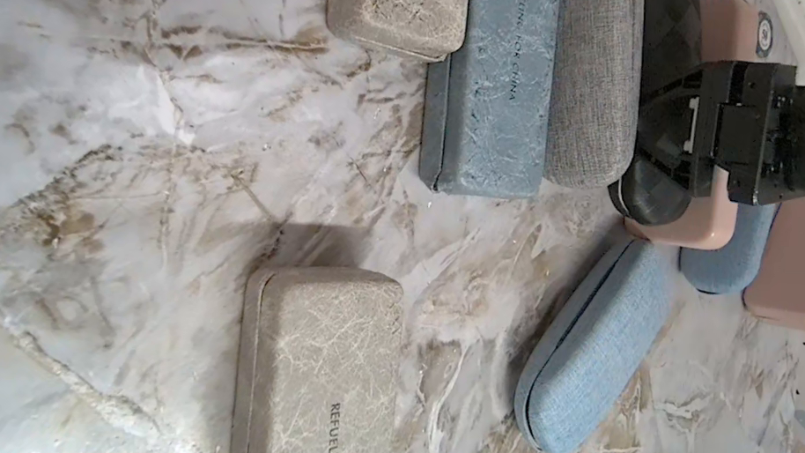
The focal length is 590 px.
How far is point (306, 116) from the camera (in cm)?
27.7
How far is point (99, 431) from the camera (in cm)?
23.0
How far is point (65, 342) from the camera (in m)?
0.221
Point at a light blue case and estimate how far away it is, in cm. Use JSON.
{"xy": [594, 346], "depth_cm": 36.2}
